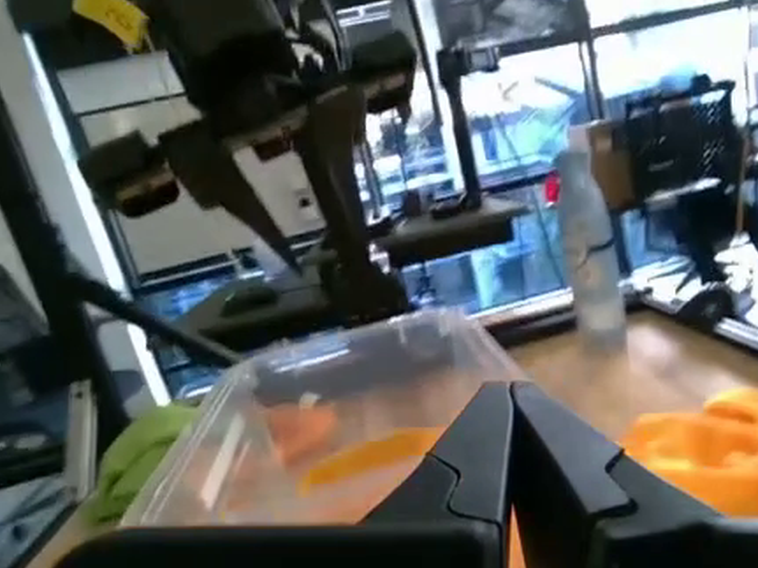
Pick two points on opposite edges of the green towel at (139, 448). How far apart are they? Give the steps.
Physical span ≈ 13.9 cm
Opposite edges: (88, 517), (172, 405)
Span in the image = √((172 - 88)² + (517 - 405)²) = 140 px
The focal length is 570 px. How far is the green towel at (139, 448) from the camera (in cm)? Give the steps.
Depth = focal length · physical span / span in the image = 570 · 13.9 / 140 = 56.6 cm
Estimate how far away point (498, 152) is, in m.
3.63
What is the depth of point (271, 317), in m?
1.09
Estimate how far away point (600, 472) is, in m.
0.07
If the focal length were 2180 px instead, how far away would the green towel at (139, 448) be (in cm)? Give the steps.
Depth = focal length · physical span / span in the image = 2180 · 13.9 / 140 = 216.4 cm
